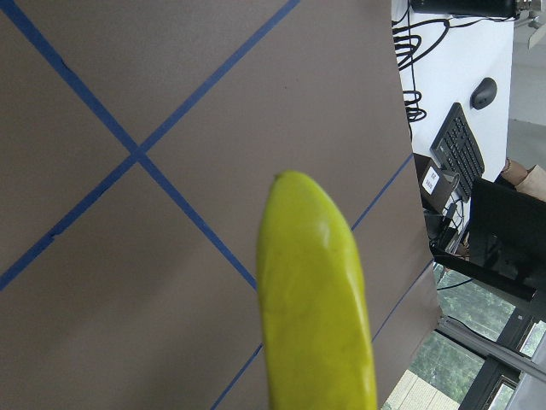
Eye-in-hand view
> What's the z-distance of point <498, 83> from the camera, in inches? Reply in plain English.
The camera is separated from point <498, 83> by 48 in.
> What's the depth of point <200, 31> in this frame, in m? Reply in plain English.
The distance from the camera to point <200, 31> is 0.38 m.
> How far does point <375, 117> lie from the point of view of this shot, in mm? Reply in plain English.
The estimated depth of point <375, 117> from the camera is 634 mm.
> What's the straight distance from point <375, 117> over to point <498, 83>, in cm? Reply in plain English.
Straight-line distance, point <375, 117> to point <498, 83>: 82 cm.
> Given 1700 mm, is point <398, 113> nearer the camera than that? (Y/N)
Y
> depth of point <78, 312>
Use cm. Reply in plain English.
Looking through the camera, point <78, 312> is about 39 cm away.
